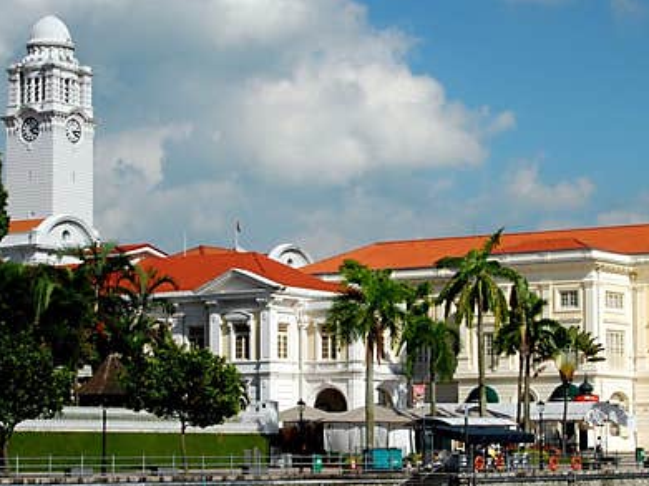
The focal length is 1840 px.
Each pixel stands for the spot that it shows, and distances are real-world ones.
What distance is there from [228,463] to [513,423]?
12166 millimetres

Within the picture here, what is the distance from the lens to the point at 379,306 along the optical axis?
77112 millimetres

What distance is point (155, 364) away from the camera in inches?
2811

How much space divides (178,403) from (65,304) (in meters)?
10.8

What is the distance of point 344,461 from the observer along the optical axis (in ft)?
237

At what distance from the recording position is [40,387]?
61926 millimetres

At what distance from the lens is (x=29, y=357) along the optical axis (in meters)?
61.7

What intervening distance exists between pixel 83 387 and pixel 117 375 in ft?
6.83

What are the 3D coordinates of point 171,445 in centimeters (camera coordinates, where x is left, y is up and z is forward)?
(619, -821, 7470)

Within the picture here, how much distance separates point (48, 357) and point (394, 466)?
1461 cm

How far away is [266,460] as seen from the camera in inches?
2912

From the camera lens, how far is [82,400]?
80.0 m

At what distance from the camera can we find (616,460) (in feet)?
257

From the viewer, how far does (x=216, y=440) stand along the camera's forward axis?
256 feet

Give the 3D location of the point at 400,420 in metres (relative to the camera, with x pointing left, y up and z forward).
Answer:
(-3.16, -7.35, 75.98)

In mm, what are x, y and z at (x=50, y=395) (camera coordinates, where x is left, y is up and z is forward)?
(9256, -5173, 62562)
